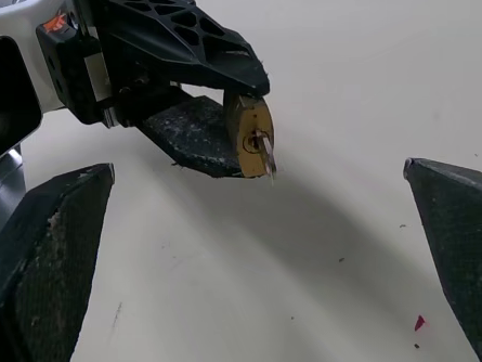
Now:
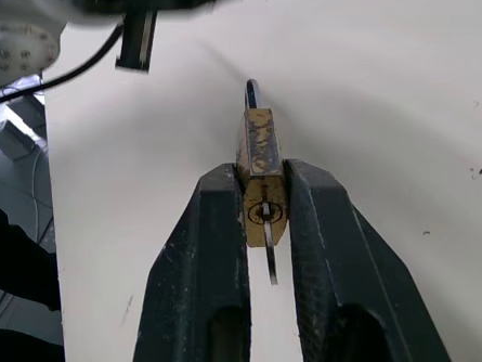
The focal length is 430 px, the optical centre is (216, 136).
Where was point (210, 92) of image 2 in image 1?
hidden
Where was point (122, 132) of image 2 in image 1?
[104, 150]
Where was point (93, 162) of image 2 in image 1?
hidden
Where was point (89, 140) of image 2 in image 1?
[69, 158]
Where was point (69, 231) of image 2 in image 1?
hidden
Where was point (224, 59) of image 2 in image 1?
hidden
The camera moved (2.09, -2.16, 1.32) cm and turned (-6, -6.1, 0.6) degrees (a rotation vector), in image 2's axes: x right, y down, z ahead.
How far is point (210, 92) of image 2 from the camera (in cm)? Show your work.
Match in image 1: hidden, so can't triangulate
Estimated depth ≈ 31.9 cm
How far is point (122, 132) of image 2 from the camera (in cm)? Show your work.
Match in image 1: (104, 150)
Lens distortion: small
With the camera's turn undone = (104, 150) rotated by (6, 6.1, -0.6) degrees = (152, 106)
Disparity in x = 152 - 122 = 30 px
Pixels from centre = 152 - 216 = -64 px
Depth = (focal length * move right - pixels from centre * move ahead) / disparity = (430 * 2.09 - (-64) * 1.32) / 30 = (898.7 - (-84.48)) / 30 = 983.18 / 30 = 32.8 cm
